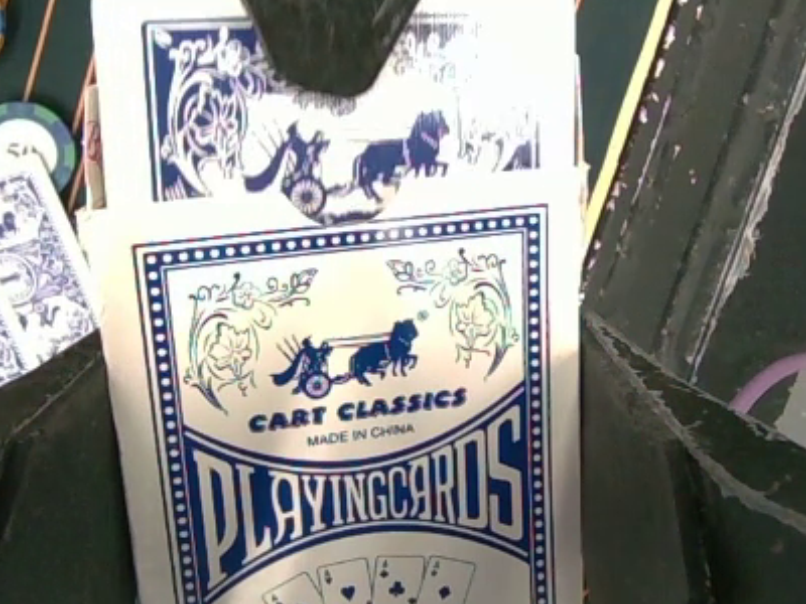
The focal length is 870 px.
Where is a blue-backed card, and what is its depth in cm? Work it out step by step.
Pixel: (218, 131)
Edges: (102, 100), (574, 94)
Apparent size = sqrt((574 - 102)^2 + (100 - 94)^2) = 472 px
Actual size ≈ 6.1 cm
Depth = focal length * actual size / apparent size = 870 * 6.1 / 472 = 11.2 cm
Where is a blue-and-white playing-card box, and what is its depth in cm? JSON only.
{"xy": [343, 357], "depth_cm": 11.5}
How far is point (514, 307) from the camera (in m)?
0.119
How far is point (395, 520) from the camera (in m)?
0.120
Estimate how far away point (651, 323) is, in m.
0.379
